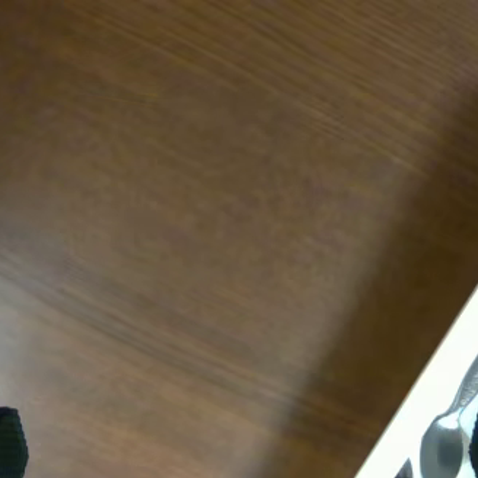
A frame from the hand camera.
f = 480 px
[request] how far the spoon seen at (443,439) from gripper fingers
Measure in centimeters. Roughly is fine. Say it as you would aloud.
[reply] Twenty-four centimetres.
